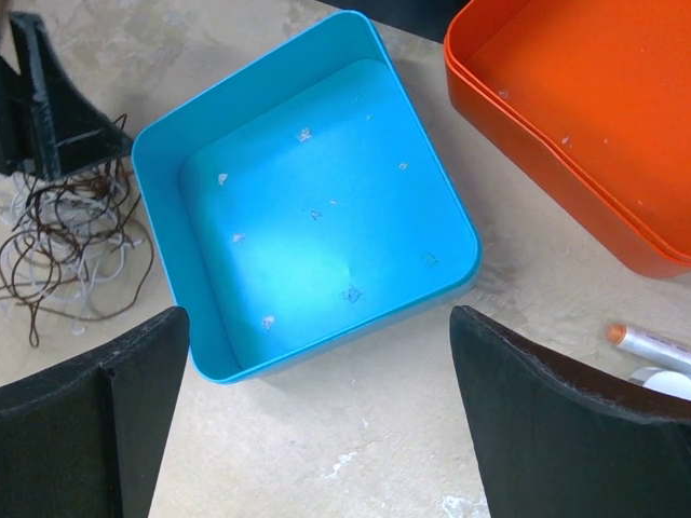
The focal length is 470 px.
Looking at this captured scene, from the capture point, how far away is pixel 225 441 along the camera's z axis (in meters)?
0.330

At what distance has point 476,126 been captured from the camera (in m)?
0.310

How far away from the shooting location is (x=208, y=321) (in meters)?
0.321

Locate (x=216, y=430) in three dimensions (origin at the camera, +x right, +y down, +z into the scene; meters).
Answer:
(-0.094, 0.124, 0.333)

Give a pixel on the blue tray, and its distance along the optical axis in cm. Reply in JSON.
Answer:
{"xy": [170, 217], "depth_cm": 33.3}

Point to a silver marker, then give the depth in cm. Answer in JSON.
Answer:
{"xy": [682, 354], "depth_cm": 25.6}

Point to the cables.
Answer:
(62, 237)

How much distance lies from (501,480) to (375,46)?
28.0 centimetres

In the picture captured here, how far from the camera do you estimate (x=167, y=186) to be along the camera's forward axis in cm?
35.1

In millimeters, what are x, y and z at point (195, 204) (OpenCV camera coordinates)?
(-117, -43, 362)

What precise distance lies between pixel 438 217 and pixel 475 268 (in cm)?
7.1

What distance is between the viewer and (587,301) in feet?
0.923

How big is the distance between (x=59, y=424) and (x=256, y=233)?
0.275m

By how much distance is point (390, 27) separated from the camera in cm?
34.1

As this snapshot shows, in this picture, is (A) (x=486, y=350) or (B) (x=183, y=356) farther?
(B) (x=183, y=356)

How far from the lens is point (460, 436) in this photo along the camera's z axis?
0.289 metres

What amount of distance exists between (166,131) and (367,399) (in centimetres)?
23.2

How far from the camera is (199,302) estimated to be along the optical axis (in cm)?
31.7

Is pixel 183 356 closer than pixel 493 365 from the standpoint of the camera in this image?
No

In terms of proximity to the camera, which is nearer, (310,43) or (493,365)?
(493,365)

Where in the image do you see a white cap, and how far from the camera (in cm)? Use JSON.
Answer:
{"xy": [677, 382], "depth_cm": 24.0}
